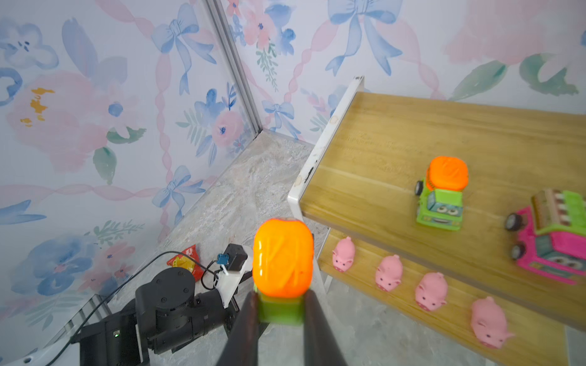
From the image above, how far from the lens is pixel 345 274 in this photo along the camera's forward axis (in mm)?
339

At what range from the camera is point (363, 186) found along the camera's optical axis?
0.723ft

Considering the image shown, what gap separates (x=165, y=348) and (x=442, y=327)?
1.241 ft

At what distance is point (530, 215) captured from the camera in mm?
163

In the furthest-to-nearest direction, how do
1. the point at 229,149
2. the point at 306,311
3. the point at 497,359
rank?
the point at 229,149 > the point at 497,359 > the point at 306,311

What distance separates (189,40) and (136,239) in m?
0.562

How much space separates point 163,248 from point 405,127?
26.62 inches

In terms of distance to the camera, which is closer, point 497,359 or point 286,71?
point 497,359

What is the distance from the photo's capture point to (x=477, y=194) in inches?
7.76

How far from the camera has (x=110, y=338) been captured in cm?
26.1

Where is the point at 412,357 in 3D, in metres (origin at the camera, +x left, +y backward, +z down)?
(-0.215, -0.398, 0.295)

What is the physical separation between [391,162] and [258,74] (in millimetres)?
590

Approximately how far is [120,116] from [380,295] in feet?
2.094

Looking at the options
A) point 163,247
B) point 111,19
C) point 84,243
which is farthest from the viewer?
point 163,247

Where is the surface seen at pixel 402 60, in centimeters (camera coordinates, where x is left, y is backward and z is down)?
(-22.1, -44.2, -23.3)

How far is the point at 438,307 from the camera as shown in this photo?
0.297 meters

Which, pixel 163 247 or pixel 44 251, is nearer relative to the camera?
pixel 44 251

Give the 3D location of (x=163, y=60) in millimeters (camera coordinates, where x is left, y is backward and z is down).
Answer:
(332, -521, -296)

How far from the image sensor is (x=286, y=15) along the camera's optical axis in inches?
19.74

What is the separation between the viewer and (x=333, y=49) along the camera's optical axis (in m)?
0.500

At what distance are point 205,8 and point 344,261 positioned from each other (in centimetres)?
68.9

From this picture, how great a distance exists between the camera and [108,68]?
433 mm

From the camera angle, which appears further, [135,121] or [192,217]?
[192,217]
